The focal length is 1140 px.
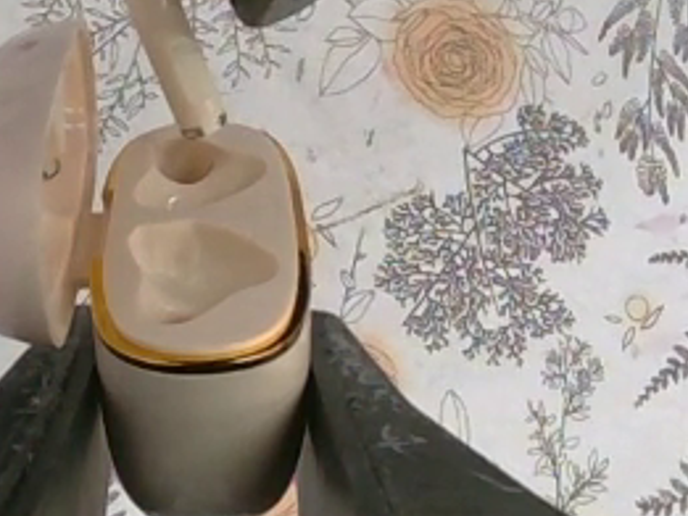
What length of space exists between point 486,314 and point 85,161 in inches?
8.69

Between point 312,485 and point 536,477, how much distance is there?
0.21 metres

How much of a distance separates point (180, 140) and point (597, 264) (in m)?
0.22

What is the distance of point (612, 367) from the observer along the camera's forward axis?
33.5 cm

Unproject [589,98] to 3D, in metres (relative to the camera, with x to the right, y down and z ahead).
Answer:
(0.074, -0.049, 0.355)

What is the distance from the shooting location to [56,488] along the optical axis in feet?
0.30

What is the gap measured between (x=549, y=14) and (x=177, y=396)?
0.911 feet

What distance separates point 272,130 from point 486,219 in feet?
0.22

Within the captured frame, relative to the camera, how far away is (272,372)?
11.0 cm

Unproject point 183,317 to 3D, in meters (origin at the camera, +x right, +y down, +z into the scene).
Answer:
(-0.016, 0.006, 0.114)

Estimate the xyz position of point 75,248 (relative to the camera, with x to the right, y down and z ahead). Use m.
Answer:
(-0.028, -0.001, 0.115)

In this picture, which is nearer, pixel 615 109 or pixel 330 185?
pixel 330 185

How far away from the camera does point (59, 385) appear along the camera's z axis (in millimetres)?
110

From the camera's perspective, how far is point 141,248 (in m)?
0.12

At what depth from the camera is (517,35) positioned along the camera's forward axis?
0.35 metres

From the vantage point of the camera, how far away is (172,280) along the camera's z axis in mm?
119

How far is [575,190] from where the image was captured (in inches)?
13.62

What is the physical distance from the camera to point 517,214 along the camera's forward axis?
33.9cm

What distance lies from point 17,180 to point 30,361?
23 mm
